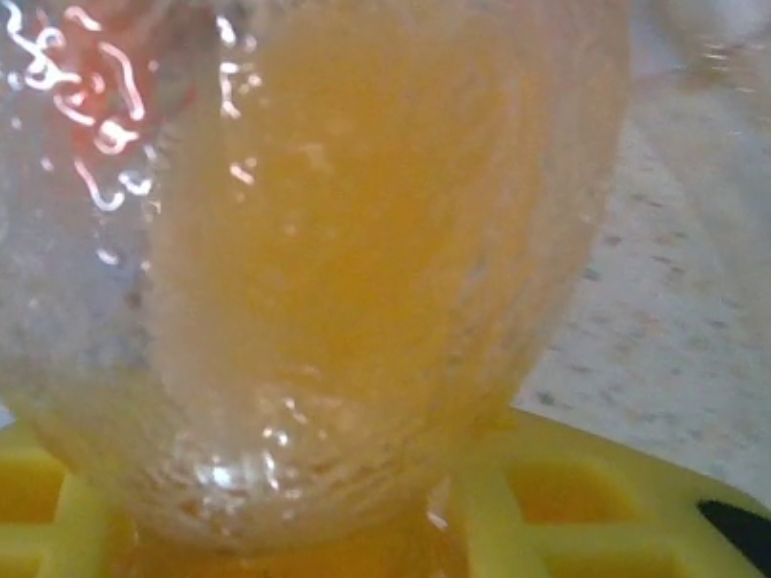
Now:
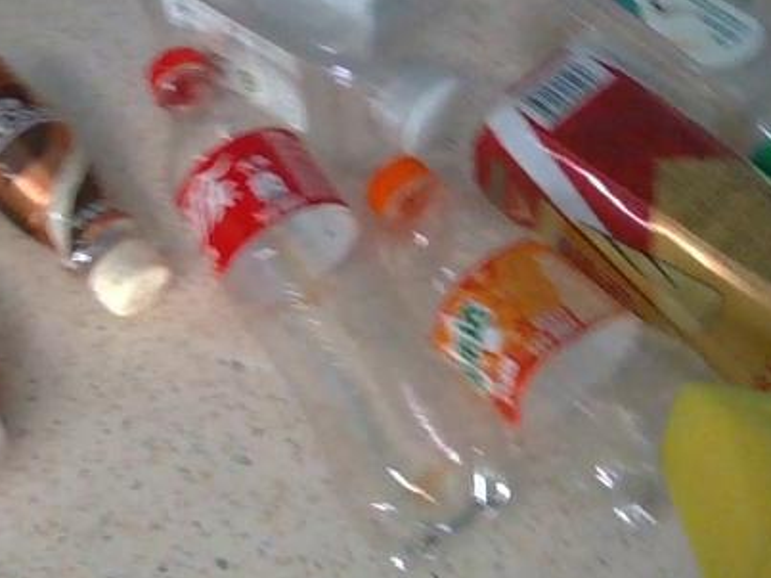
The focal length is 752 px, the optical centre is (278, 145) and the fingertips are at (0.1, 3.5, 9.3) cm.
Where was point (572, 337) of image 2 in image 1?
out of view
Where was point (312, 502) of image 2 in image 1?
[693, 348]
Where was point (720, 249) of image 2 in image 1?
out of view
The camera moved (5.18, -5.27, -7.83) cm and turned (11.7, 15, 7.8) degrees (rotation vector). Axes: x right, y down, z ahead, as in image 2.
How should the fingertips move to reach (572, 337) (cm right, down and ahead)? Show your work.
Same point in image 1: out of view, so can't triangulate
Depth ≈ 23.7 cm
Right of the camera = (x − centre x) × depth / focal length = (572 − 278) × 23.7 / 752 = 9.3 cm
Down from the camera = (y − centre y) × depth / focal length = (337 − 145) × 23.7 / 752 = 6.1 cm
Offset = (right, down, depth) − fingertips = (9.3, 6.1, 23.7) − (0.1, 3.5, 9.3) = (9.2, 2.6, 14.4) cm
Would closing now pinch that exact spot? no
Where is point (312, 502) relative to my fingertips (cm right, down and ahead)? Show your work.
Same point in image 1: (693, 348)
Lens distortion: small
Corrected for the turn = (693, 348) rotated by (-11.7, -15, -7.8) degrees = (515, 447)
Shift in x = 515 − 312 = 203 px
Pixels from centre = 515 − 278 = 237 px
Depth = (focal length × move right − pixels from centre × move ahead) / shift = (752 × 5.18 − 237 × (-7.83)) / 203 = (3895.36 − (-1855.71)) / 203 = 5751.07 / 203 = 28.3 cm
Right of the camera = (x − centre x) × depth / focal length = (312 − 278) × 28.3 / 752 = 1.3 cm
Down from the camera = (y − centre y) × depth / focal length = (502 − 145) × 28.3 / 752 = 13.4 cm
Offset = (right, down, depth) − fingertips = (1.3, 13.4, 28.3) − (0.1, 3.5, 9.3) = (1.2, 9.9, 19.0) cm
Would closing now pinch that exact spot? no
